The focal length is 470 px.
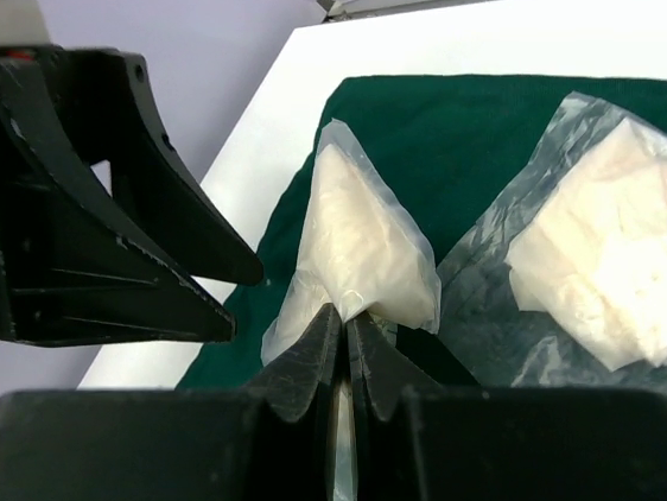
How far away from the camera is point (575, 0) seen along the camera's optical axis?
0.672 feet

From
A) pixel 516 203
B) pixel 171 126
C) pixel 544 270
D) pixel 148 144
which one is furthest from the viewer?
pixel 171 126

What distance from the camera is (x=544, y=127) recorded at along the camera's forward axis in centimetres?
17.8

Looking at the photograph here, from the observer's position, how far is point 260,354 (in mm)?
259

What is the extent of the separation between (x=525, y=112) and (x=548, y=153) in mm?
29

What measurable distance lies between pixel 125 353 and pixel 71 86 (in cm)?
30.4

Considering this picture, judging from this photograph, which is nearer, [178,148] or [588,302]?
[588,302]

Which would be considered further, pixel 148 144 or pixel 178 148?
pixel 178 148

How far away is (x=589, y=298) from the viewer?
0.449ft

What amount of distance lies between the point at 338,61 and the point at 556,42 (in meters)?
0.191

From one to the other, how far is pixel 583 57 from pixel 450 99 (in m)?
0.060

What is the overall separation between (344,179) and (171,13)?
1.283 ft

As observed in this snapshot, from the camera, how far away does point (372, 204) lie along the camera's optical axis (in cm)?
14.2

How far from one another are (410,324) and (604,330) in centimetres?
5.6

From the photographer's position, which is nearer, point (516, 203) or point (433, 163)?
point (516, 203)

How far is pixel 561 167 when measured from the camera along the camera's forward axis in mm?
162

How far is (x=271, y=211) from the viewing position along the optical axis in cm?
33.2

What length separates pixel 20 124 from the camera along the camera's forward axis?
13.9cm

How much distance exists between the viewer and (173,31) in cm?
45.1

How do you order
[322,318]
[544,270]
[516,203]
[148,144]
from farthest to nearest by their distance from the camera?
[148,144]
[516,203]
[544,270]
[322,318]

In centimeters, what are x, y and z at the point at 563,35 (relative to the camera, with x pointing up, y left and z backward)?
(9.5, -10.1, -20.1)

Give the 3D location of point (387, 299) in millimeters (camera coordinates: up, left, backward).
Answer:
(-13, -15, -128)

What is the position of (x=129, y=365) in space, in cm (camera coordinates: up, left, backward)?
(-9.9, 17.6, -40.7)
